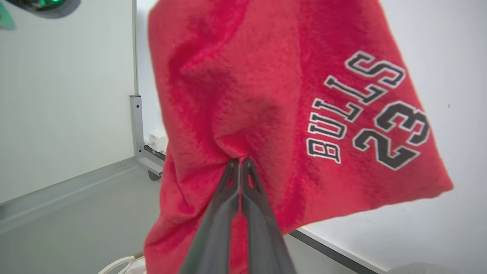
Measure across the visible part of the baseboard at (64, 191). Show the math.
Real span ~ 9.0 cm
Opposite edges: (61, 182), (70, 203)
Apparent span = sqrt((70 - 61)**2 + (203 - 182)**2) = 23 px
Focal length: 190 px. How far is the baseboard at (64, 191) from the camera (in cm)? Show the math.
Depth = focal length * real span / apparent span = 190 * 9.0 / 23 = 74.3 cm
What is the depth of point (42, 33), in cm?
51.0
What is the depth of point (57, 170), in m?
0.68
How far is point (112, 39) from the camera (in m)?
0.66
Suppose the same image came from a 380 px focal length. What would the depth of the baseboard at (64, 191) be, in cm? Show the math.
Depth = focal length * real span / apparent span = 380 * 9.0 / 23 = 148.7 cm
